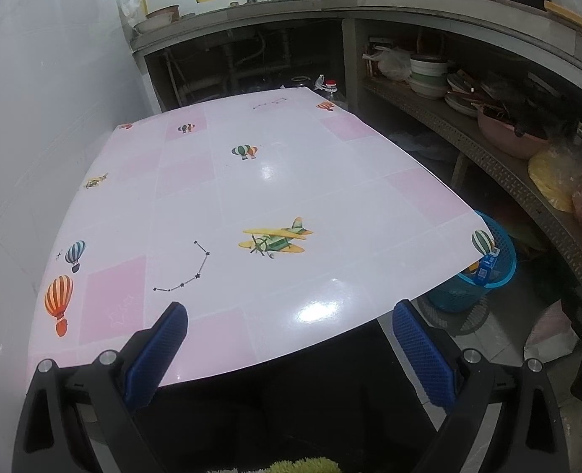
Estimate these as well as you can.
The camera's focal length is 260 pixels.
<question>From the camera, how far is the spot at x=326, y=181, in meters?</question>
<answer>0.307 m.</answer>
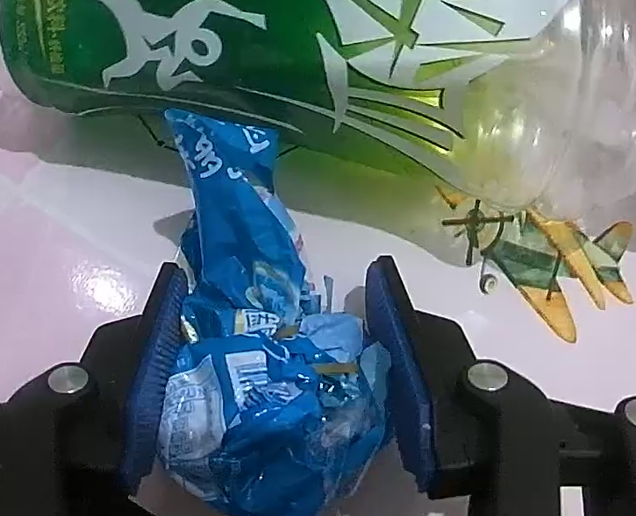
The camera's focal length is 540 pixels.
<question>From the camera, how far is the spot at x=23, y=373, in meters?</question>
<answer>0.128 m.</answer>
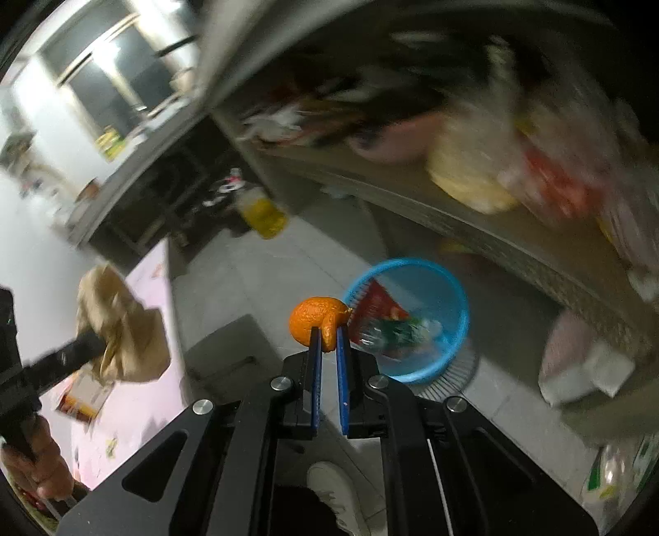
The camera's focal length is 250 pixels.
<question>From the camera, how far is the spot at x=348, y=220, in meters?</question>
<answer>1.049 m.</answer>
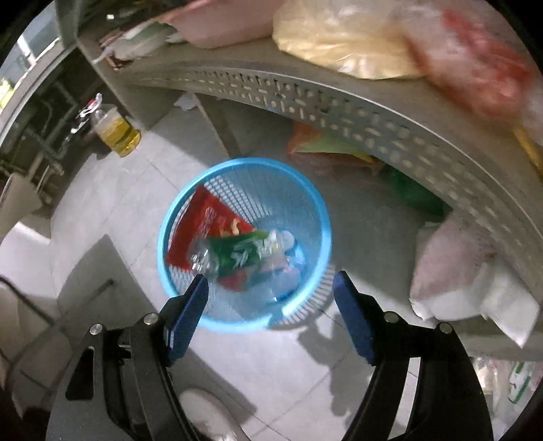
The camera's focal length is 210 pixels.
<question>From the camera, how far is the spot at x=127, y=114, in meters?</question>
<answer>0.747 m.</answer>
